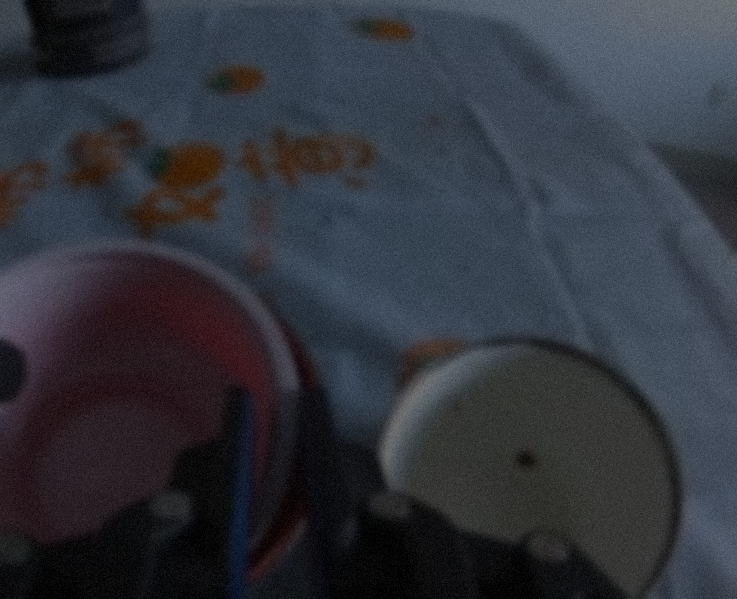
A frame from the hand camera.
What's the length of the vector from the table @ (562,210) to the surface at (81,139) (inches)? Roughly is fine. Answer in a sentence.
The table @ (562,210) and the surface at (81,139) are 14 inches apart.
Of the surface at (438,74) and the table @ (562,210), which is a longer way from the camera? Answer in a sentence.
Of the two, the surface at (438,74) and the table @ (562,210), the farther is the surface at (438,74).
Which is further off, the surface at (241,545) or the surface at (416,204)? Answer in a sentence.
From the camera's viewpoint, the farther of the surface at (241,545) and the surface at (416,204) is the surface at (416,204).
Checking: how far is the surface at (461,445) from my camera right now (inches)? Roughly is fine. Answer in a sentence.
Measured from the camera, the surface at (461,445) is 8 inches away.
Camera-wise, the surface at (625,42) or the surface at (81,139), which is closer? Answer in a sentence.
Of the surface at (625,42) and the surface at (81,139), nearest the camera position is the surface at (81,139).
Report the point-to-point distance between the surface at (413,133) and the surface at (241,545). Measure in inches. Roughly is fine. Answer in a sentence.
The real-world distance between the surface at (413,133) and the surface at (241,545) is approximately 14 inches.
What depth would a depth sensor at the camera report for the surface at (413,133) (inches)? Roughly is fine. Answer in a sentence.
The surface at (413,133) is at a depth of 15 inches.
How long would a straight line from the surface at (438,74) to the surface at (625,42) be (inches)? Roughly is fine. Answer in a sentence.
The 3D distance between the surface at (438,74) and the surface at (625,42) comes to 68 inches.
